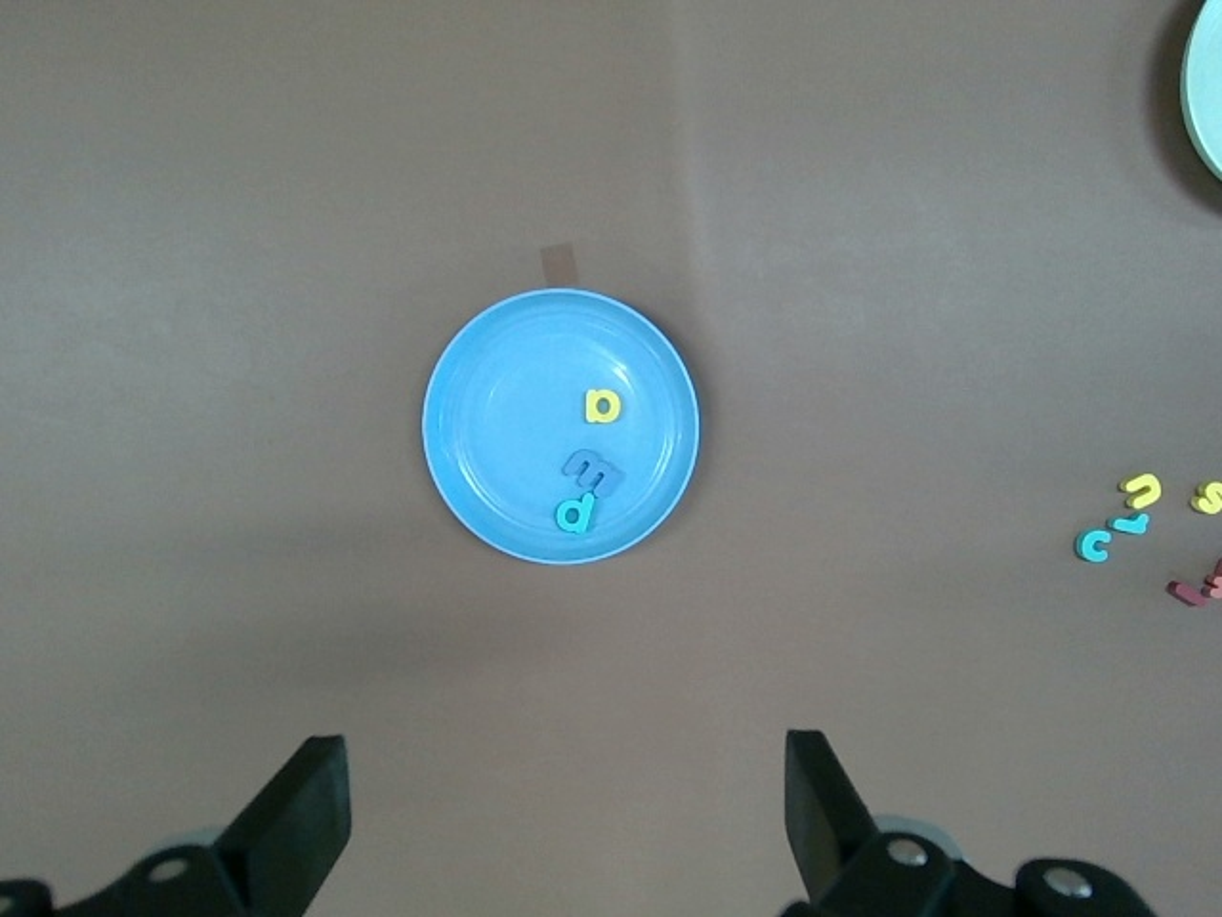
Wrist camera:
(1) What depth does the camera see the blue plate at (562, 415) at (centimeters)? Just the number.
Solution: 54.6
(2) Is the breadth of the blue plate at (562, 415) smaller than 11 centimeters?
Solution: no
